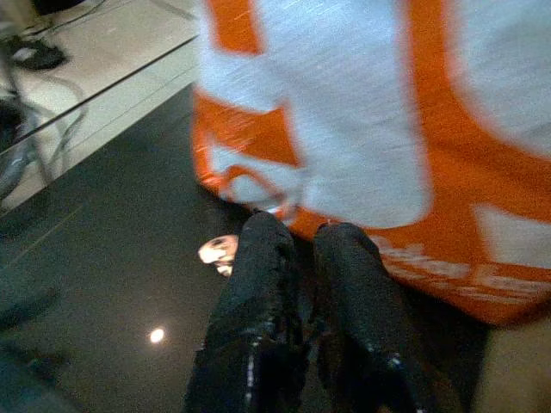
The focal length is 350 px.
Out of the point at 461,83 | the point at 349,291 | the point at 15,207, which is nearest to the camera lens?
the point at 349,291

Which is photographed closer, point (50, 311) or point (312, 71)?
point (312, 71)

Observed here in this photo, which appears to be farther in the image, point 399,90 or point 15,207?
point 15,207

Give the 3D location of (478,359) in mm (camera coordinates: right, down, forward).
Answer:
(136, 105, 230)

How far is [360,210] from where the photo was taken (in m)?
0.19

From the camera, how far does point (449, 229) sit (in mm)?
170

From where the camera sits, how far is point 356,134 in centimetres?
16.1

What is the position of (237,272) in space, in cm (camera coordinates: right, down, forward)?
(-0.8, 1.4, 7.1)

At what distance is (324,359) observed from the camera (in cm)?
6.7

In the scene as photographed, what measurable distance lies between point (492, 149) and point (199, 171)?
8.16 inches

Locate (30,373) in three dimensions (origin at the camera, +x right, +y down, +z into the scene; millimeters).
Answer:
(-153, 108, 217)

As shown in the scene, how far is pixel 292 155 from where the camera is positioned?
0.642ft

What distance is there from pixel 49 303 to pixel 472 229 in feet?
0.89

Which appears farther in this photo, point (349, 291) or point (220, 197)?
point (220, 197)

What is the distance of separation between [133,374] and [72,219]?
13.8cm

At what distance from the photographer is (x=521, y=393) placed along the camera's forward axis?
190 mm

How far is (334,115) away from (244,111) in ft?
0.19

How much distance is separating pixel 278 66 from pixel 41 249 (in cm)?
23.2

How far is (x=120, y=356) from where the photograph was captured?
0.739 feet

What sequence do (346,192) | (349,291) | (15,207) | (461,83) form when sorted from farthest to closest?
(15,207)
(346,192)
(461,83)
(349,291)

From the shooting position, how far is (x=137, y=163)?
321 millimetres

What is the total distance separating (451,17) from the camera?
111 millimetres

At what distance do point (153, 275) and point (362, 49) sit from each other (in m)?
0.21
